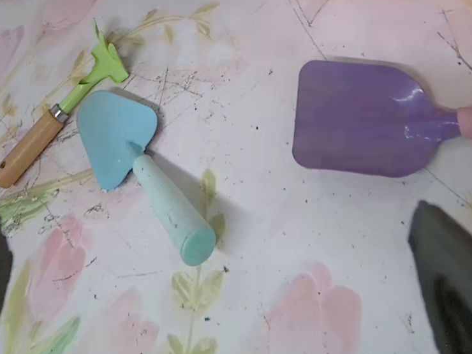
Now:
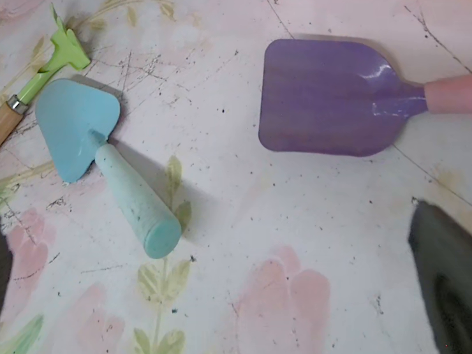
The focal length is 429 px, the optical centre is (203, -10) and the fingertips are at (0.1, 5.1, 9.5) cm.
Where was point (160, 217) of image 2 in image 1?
[196, 226]
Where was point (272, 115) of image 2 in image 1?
[306, 134]
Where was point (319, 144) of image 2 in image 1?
[351, 163]
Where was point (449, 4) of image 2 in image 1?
out of view
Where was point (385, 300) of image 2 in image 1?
[416, 320]
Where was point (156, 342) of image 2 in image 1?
[189, 348]
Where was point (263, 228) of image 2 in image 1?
[295, 243]
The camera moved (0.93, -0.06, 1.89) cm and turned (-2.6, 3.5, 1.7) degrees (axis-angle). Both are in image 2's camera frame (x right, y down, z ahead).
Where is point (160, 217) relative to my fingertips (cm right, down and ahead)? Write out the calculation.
In image 1: (196, 226)
Lens distortion: small
Corrected for the turn = (196, 226) rotated by (2.6, -3.5, -1.7) degrees = (177, 202)
Disparity in x = 177 - 160 = 17 px
Pixels from centre = 177 - 203 = -26 px
Depth = (focal length * move right - pixels from centre * move ahead) / disparity = (429 * 0.93 - (-26) * 1.89) / 17 = (398.97 - (-49.14)) / 17 = 448.11 / 17 = 26.4 cm
Right of the camera ≈ -2.7 cm
Down from the camera ≈ 13.1 cm
From the fingertips = (right, down, depth) - fingertips = (-2.7, 13.1, 26.4) - (0.1, 5.1, 9.5) = (-2.8, 8.0, 16.9) cm
Between the fingers? no
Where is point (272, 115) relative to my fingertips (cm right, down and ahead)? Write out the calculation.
In image 1: (306, 134)
Lens distortion: small
Corrected for the turn = (306, 134) rotated by (2.6, -3.5, -1.7) degrees = (281, 108)
Disparity in x = 281 - 272 = 9 px, too small to triangulate
Depth by eye ≈ 28.4 cm
Right of the camera ≈ 4.6 cm
Down from the camera ≈ 7.7 cm
From the fingertips = (right, down, depth) - fingertips = (4.6, 7.7, 28.4) - (0.1, 5.1, 9.5) = (4.5, 2.6, 18.9) cm
Between the fingers? no
